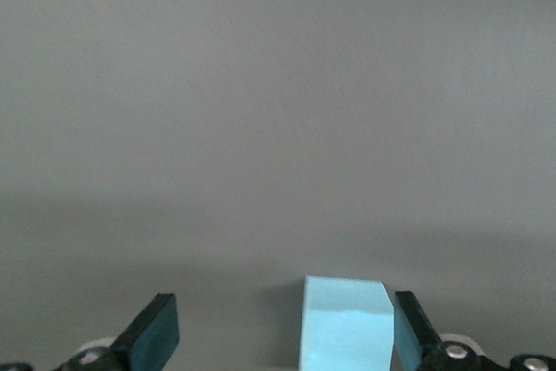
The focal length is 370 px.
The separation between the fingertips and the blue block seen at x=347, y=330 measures 8.4 centimeters.
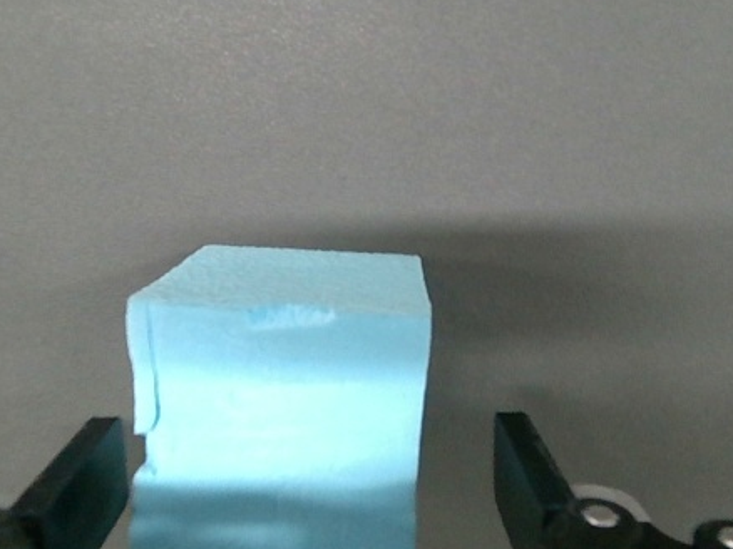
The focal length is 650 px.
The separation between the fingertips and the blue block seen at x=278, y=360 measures 6.2 centimeters.
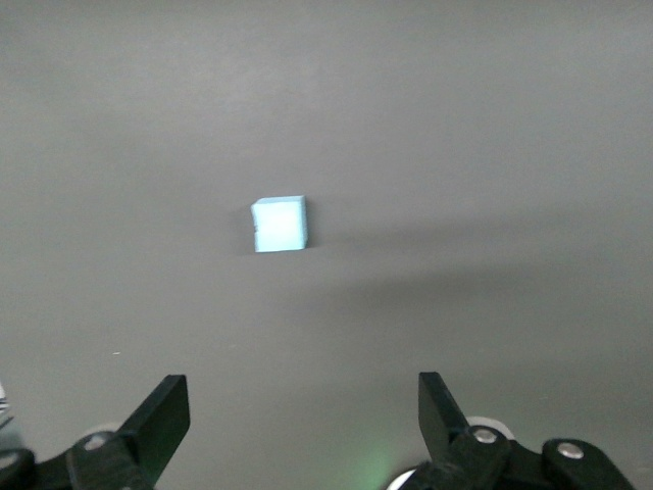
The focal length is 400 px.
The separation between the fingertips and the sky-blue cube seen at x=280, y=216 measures 35.2 centimeters.
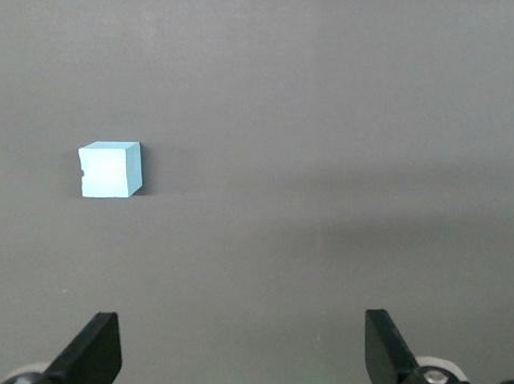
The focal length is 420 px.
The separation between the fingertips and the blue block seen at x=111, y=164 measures 40.4 centimeters.
